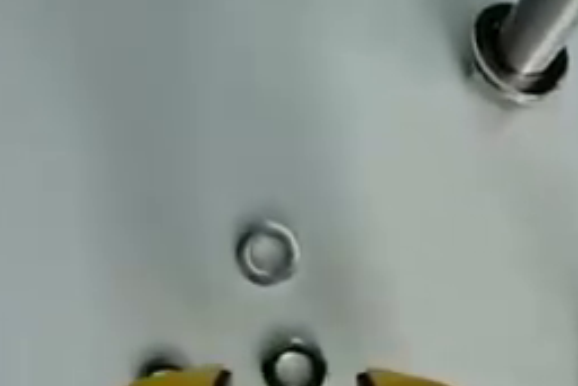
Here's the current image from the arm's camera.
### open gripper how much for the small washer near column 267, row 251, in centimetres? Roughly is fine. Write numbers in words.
two centimetres

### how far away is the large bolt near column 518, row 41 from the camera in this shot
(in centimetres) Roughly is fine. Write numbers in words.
thirteen centimetres

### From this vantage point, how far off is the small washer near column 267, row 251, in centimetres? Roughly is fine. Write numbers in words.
fourteen centimetres

